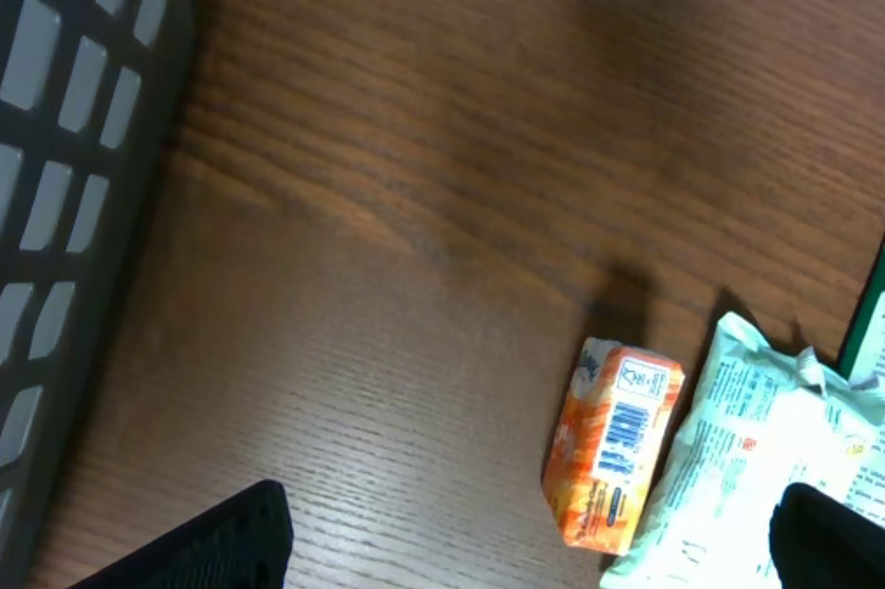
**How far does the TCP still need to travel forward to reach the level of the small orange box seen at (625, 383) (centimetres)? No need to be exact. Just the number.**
10

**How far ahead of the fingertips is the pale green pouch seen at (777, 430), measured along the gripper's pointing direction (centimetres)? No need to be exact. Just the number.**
12

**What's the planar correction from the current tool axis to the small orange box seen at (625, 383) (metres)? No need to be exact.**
right: 0.04 and down: 0.04

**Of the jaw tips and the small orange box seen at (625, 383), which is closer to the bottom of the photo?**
the jaw tips

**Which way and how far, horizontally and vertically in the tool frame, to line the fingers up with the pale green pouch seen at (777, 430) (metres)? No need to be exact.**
right: 0.10 and down: 0.07

